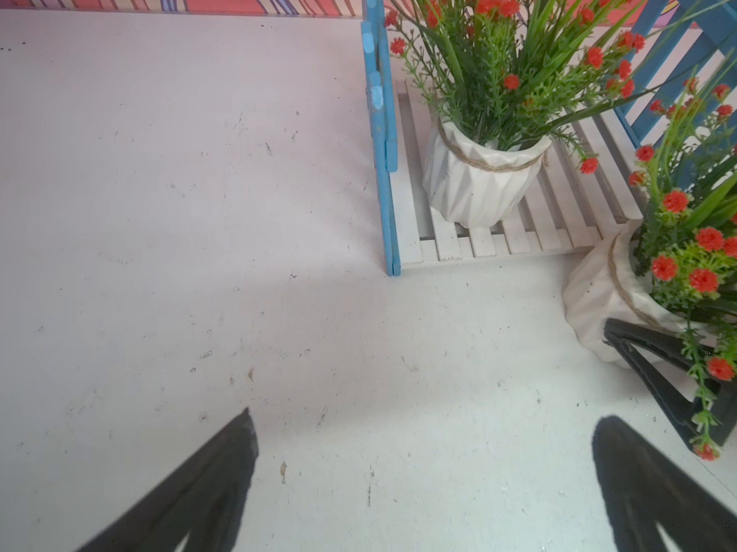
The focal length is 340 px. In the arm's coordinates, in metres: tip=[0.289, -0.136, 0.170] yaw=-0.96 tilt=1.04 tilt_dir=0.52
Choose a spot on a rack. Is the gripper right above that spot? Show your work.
Rack: at (380, 123)
Spot straight below the gripper: (384, 456)
Offset right in the image ≈ -0.018 m
Offset up in the image ≈ 0.117 m
Image right, in the arm's axes = (cos(yaw), sin(yaw)) = (cos(-0.96), sin(-0.96)) = (0.574, -0.819)
Image up, in the arm's axes = (-sin(yaw), cos(yaw)) = (0.819, 0.574)
Move = offset right * image right + offset up * image up = -0.018 * (0.574, -0.819) + 0.117 * (0.819, 0.574) = (0.085, 0.082) m
Target = tip + move = (0.289, -0.136) + (0.085, 0.082) = (0.374, -0.054) m
Distance to move = sqrt(0.085^2 + 0.082^2) = 0.118 m
Lined up (within 0.02 m)? 0.118 >= 0.02, so no
